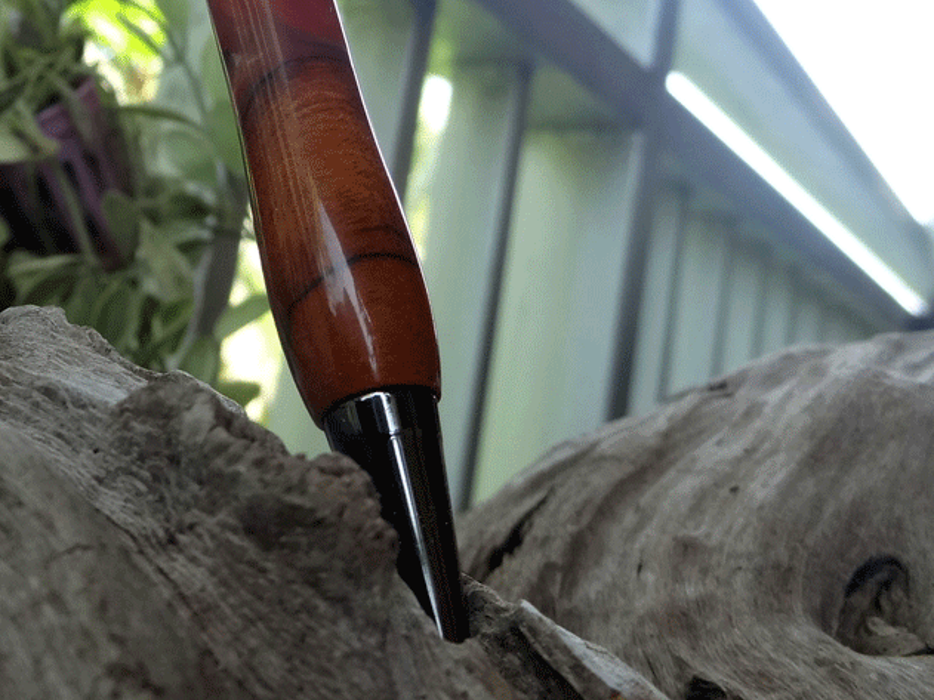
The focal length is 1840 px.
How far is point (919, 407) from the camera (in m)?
0.251
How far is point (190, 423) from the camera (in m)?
0.159
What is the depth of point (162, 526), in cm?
15.8
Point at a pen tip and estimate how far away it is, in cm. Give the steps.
Position in the image: (409, 490)
Edges: (373, 392), (459, 638)
Span in the image = sqrt((459 - 373)^2 + (638 - 392)^2) = 261 px
Actual span ≈ 2.4 cm
Depth = focal length * actual span / span in the image = 1840 * 2.4 / 261 = 16.9 cm
